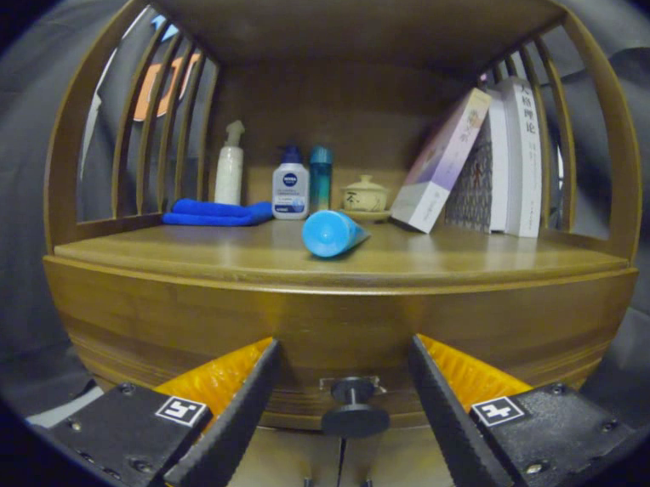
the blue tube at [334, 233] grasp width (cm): 3.4
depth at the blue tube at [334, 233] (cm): 16.9
